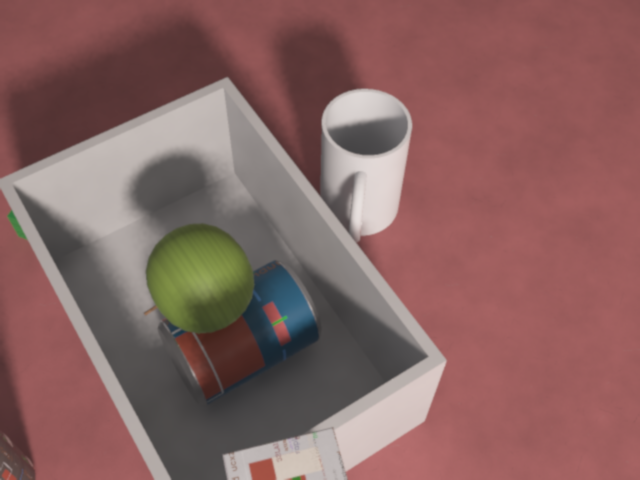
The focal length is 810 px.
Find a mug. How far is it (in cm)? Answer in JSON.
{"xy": [375, 175], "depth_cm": 65.8}
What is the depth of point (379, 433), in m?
0.59
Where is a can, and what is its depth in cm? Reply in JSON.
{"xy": [246, 339], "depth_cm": 60.2}
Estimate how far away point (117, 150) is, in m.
0.65
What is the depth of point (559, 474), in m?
0.62
